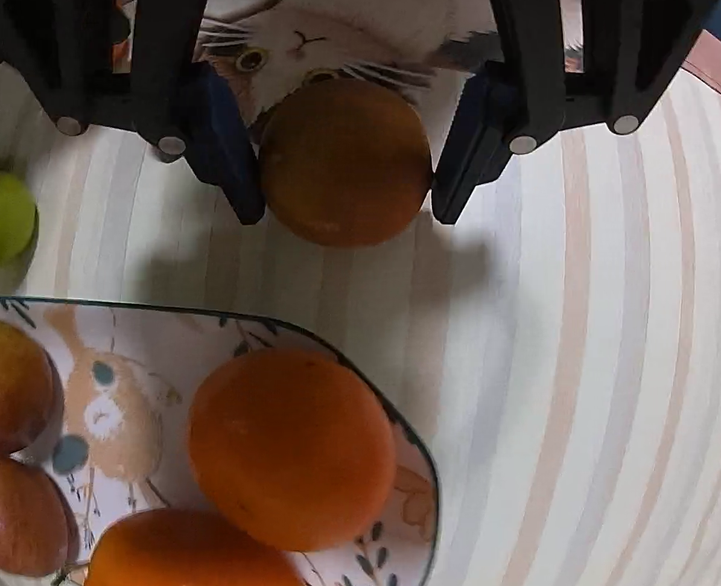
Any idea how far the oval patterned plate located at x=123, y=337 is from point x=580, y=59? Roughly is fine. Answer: 250 millimeters.
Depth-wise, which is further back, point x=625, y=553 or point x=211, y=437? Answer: Point x=625, y=553.
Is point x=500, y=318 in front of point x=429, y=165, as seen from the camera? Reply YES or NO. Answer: NO.
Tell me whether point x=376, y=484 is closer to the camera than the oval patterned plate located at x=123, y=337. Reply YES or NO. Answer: YES.
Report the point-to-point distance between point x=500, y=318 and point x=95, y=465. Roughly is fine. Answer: 195 millimeters.
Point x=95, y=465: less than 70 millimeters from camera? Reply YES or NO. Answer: NO.
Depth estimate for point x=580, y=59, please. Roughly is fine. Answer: 140 millimeters.
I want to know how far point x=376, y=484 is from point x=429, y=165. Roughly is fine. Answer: 90 millimeters.
